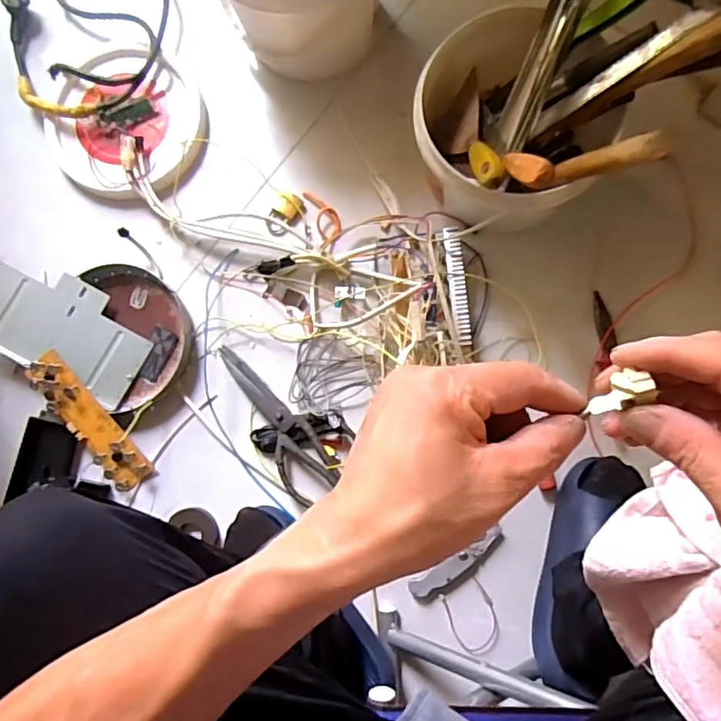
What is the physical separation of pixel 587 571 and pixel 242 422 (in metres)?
0.469

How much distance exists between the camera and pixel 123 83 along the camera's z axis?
83.6cm

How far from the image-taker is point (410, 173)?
2.574 ft

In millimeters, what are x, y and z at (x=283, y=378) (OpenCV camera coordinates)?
(-102, 24, 769)

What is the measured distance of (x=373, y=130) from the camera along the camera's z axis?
0.800 m

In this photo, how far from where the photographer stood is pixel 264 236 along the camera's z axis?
31.60 inches

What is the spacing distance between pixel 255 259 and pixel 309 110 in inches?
9.05

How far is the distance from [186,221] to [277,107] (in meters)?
0.215

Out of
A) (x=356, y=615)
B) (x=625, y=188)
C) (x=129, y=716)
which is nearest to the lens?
(x=129, y=716)

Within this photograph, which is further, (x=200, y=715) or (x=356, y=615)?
(x=356, y=615)

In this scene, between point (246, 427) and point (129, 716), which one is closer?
point (129, 716)

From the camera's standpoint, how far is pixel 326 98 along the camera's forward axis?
825 mm

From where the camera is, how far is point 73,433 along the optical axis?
30.12 inches

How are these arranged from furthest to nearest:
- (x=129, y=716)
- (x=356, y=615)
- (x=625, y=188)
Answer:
(x=625, y=188)
(x=356, y=615)
(x=129, y=716)

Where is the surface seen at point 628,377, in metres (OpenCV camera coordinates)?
(0.121, 0.008, 0.262)

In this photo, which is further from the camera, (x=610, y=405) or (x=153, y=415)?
(x=153, y=415)

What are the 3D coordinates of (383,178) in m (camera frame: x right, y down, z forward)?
(0.032, -0.246, 0.783)

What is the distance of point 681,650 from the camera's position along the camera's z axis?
0.376 m

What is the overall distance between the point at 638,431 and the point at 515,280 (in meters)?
0.534

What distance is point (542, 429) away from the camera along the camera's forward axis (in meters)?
0.260

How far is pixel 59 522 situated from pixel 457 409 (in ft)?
0.794

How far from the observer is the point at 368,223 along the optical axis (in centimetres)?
79.1

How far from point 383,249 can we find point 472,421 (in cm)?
56.2
